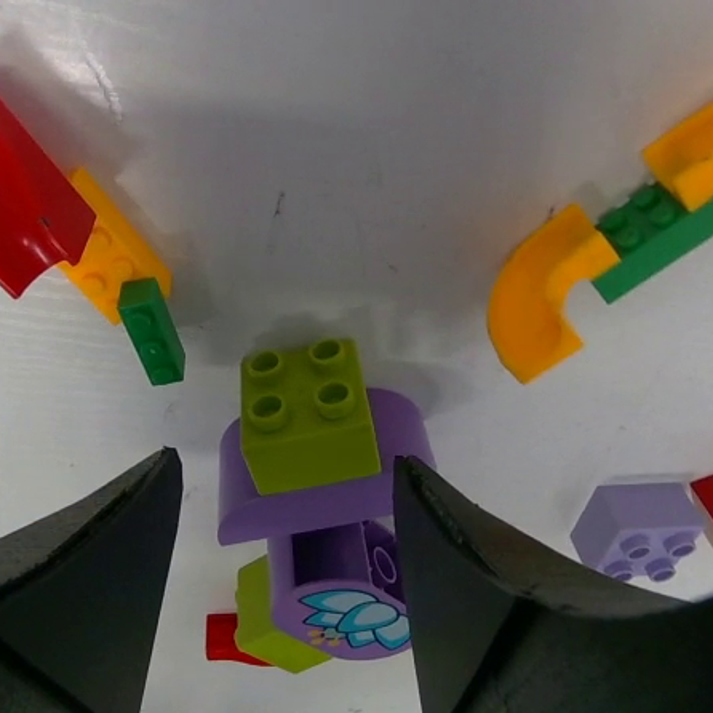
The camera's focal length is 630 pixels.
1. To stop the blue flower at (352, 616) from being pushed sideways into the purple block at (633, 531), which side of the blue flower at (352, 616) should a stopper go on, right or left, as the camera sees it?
right
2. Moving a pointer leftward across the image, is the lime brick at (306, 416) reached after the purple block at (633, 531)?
yes
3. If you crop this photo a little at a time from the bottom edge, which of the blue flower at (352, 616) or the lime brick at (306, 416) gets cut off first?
the blue flower
